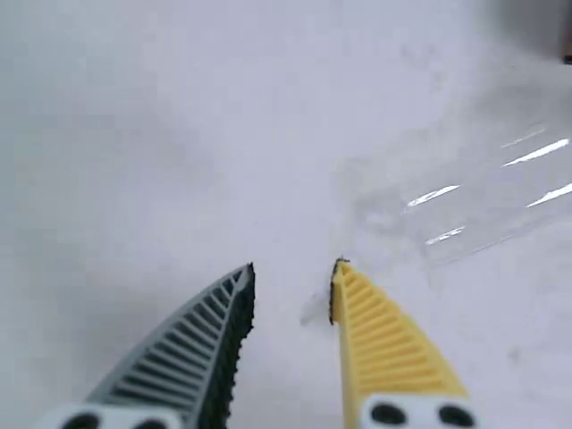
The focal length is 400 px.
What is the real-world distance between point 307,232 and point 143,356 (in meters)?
0.128

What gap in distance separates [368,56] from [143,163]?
0.120 metres

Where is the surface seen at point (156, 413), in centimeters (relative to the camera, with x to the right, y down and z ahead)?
(-2.3, 3.5, 7.2)

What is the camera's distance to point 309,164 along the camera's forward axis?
198 mm

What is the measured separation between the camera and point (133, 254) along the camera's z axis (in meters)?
0.218

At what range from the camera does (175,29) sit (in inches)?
7.33

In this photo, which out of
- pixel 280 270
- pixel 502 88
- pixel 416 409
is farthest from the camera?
pixel 280 270

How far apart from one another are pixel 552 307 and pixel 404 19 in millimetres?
161

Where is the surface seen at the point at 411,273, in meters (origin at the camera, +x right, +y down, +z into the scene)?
(0.065, 0.029, 0.209)

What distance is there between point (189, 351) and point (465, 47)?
0.170m

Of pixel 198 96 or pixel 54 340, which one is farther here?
pixel 54 340

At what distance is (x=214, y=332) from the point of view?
9.8cm

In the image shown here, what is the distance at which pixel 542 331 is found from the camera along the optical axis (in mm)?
212

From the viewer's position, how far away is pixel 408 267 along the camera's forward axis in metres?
0.208

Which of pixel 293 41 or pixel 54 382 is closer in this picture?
pixel 293 41

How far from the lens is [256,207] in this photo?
0.674ft

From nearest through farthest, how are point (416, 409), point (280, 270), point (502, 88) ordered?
1. point (416, 409)
2. point (502, 88)
3. point (280, 270)

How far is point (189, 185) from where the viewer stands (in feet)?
0.674

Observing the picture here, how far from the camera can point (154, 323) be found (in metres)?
0.229

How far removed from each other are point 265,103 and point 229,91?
1.8cm

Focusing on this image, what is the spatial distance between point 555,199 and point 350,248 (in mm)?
99

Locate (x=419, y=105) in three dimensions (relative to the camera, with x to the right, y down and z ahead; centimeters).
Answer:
(6.1, -5.1, 18.7)

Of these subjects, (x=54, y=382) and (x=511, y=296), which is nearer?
(x=511, y=296)
